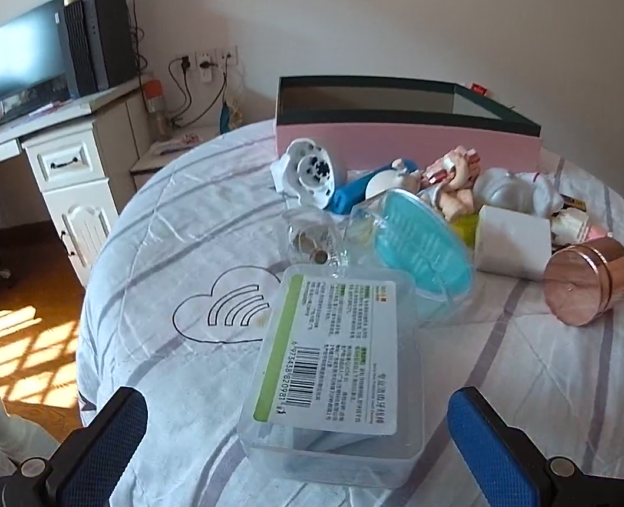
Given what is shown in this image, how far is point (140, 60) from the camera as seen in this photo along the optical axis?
1.212 metres

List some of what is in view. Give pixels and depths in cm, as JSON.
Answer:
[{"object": "barcode label", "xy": [332, 369], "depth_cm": 11.4}, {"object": "teal-lidded container", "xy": [421, 245], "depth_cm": 18.0}, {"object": "monitor", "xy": [26, 56], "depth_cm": 97.1}]

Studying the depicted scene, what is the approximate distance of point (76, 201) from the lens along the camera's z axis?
999 mm

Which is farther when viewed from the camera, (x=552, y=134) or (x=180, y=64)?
(x=552, y=134)

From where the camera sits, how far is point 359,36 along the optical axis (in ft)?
4.075

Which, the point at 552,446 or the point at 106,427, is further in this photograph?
the point at 552,446

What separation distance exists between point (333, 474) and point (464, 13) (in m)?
1.645

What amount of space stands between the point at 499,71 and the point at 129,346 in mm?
1711

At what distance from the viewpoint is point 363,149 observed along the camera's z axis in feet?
1.057

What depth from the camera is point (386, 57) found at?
50.91 inches

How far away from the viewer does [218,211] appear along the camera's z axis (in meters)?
0.264

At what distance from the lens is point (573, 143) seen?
4.882 ft

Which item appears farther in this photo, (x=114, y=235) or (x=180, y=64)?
(x=180, y=64)

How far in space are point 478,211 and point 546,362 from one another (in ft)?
0.386

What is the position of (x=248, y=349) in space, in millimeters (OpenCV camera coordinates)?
(-28, 43, 156)

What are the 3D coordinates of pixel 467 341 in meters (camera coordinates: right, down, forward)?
(0.074, 0.040, 0.158)

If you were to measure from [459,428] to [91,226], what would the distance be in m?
1.253

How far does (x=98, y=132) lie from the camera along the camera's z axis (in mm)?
900
